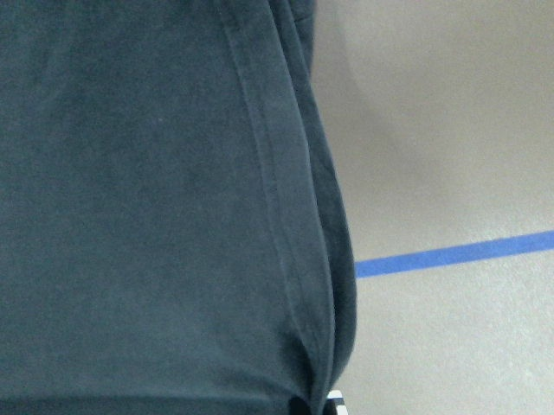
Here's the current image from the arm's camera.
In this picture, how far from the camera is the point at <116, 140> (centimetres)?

20.6 centimetres.

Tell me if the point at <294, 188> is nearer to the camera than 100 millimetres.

Nope.

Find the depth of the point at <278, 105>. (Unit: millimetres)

185 millimetres.

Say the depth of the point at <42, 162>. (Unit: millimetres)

213 millimetres.

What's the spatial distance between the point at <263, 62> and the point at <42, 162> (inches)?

5.1 inches.

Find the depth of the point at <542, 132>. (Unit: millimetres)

182 millimetres.

